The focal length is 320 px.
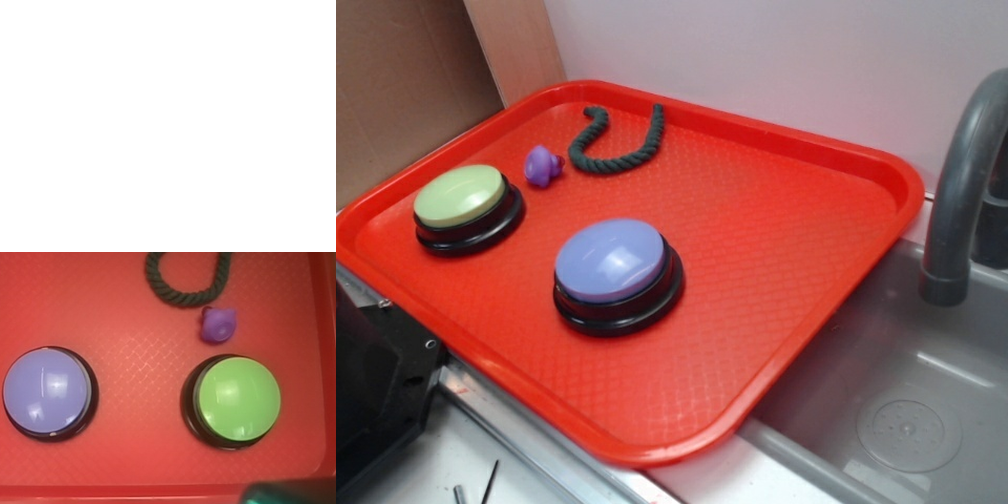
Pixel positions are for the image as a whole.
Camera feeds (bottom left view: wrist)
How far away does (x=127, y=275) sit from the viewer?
320mm

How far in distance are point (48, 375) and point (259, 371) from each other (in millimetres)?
180

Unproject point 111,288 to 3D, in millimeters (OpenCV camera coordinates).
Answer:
(-55, -87, 314)

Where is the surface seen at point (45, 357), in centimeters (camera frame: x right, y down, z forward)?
(-10.3, -1.8, 26.2)

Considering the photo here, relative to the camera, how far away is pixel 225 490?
28.7 cm

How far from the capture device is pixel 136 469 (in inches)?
11.14

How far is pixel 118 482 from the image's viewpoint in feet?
0.912

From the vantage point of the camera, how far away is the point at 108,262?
1.049 ft

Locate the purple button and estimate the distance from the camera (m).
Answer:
(48, 391), 0.257 m

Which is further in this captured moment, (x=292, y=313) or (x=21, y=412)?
(x=292, y=313)

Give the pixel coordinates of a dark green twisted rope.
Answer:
(221,268)

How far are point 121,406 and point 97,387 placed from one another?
0.029 meters

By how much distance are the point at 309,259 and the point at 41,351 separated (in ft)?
0.946

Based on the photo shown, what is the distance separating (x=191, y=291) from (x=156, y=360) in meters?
0.078

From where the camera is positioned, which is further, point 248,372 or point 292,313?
point 292,313

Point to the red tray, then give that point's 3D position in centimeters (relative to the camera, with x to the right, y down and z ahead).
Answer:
(119, 270), at (-4.8, -10.6, 31.9)

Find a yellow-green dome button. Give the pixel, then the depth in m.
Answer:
(236, 400), 0.275 m

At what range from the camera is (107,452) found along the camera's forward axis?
0.282 meters

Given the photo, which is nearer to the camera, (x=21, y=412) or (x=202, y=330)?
(x=21, y=412)

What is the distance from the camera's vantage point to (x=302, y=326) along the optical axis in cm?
33.8

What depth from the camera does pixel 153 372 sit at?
0.995 ft
